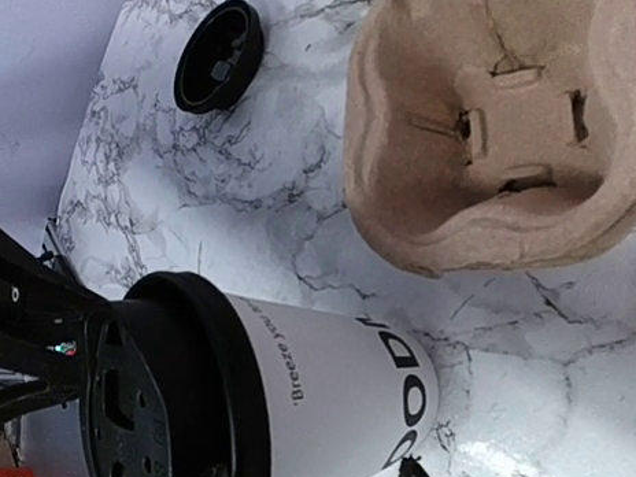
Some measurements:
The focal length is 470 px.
Checking the cup seen at (318, 396) against the loose black lid seen at (218, 54), the farther from the camera turns out to be the loose black lid.
The distance from the camera to the surface at (170, 198) is 36.3 cm.
The distance of the cup seen at (318, 396) from the loose black lid seen at (218, 54) is about 29.0 cm.
The photo places the surface at (595, 325) at a depth of 14.4 cm.
The real-world distance between the surface at (321, 202) and the surface at (170, 198) is approximately 16.8 cm.
From the viewpoint of this photo, the surface at (92, 141) is 54.5 cm away.
Comparing the surface at (130, 428) with the surface at (32, 110), the nearer to the camera is the surface at (130, 428).
Looking at the surface at (361, 147) and the surface at (321, 202), what sits nearer the lens is the surface at (361, 147).
